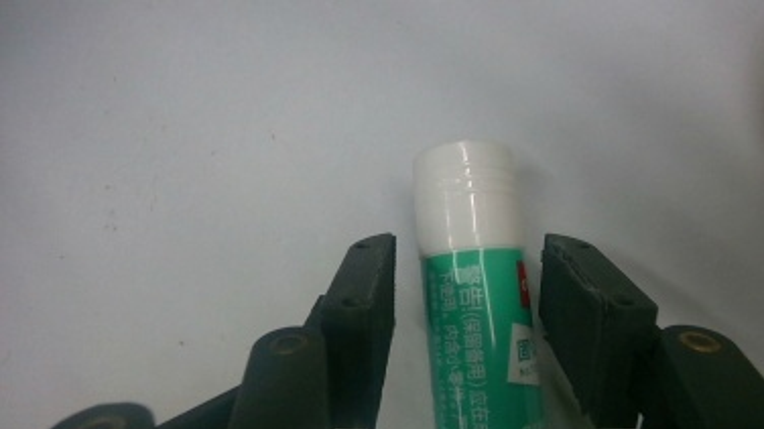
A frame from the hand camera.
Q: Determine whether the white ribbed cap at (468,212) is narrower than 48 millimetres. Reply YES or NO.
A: YES
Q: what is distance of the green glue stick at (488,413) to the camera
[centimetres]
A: 9.0 centimetres
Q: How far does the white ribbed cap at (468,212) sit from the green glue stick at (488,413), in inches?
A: 1.7 inches
